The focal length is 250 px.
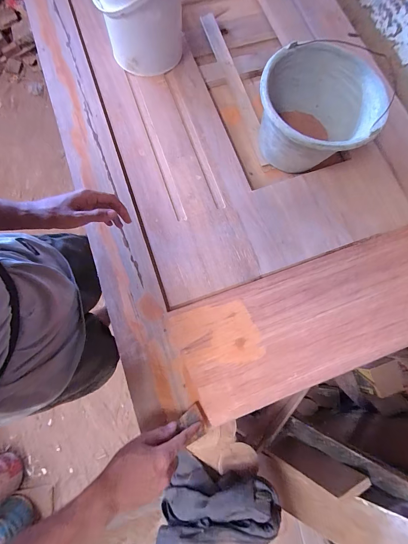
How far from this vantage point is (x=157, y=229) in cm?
53.1

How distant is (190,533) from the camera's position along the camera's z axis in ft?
1.731

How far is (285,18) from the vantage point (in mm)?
736

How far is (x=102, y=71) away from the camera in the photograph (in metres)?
0.591

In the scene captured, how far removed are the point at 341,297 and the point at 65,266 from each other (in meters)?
0.595

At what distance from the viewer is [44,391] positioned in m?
0.440

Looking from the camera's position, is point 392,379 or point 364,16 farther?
point 392,379

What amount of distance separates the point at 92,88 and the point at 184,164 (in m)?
0.316

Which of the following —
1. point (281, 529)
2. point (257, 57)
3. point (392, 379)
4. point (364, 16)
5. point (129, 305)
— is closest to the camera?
point (129, 305)

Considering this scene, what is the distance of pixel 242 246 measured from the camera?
542 mm

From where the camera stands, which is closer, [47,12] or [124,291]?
[124,291]

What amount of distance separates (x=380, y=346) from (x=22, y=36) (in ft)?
8.090

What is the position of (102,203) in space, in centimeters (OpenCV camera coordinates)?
(-17.1, -11.8, 40.8)

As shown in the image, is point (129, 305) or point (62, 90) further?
point (62, 90)

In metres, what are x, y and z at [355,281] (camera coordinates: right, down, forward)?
(0.314, 0.015, 0.546)

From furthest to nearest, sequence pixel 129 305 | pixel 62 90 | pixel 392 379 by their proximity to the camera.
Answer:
pixel 392 379 > pixel 62 90 > pixel 129 305

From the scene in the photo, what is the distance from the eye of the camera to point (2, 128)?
1.528m

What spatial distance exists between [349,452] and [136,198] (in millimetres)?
838

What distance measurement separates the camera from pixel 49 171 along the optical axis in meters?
1.638

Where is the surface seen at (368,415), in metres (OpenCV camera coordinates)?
(0.655, 0.563, 1.108)

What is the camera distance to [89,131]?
0.546 m

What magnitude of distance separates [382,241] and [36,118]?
203.0 cm

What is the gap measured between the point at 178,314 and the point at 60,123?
0.518 metres
